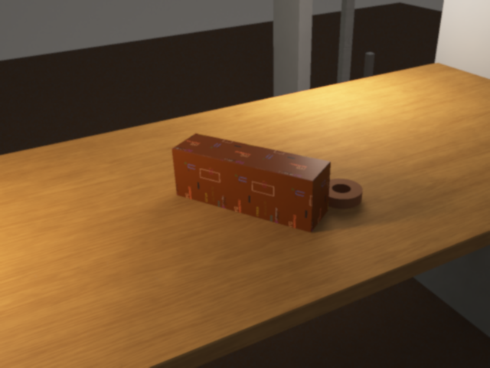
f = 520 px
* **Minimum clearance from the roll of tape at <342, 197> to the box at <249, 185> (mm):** 13 millimeters
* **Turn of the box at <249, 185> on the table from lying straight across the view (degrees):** 30 deg
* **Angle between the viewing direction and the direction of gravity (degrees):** 61 deg
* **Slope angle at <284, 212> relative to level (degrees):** 90 deg
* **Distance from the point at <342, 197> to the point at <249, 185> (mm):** 158 millimeters
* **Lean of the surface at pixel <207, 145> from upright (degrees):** 90 deg
